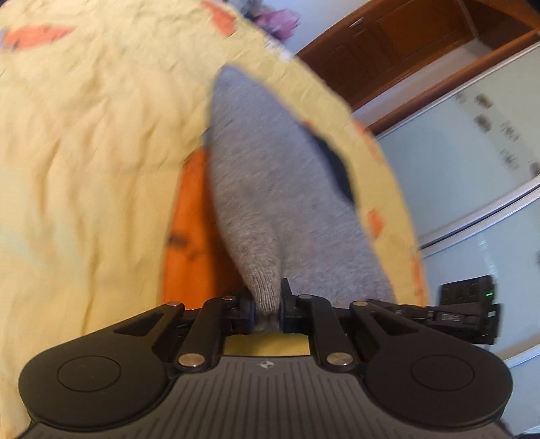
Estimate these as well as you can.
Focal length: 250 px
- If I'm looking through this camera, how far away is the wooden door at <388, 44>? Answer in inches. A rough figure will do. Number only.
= 67
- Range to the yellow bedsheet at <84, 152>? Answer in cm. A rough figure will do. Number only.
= 13
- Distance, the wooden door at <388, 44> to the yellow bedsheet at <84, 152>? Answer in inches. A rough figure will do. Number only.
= 103
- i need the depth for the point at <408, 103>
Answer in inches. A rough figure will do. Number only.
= 48
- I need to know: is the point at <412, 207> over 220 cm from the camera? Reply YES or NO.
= NO
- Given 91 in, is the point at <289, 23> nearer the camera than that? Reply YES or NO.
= YES
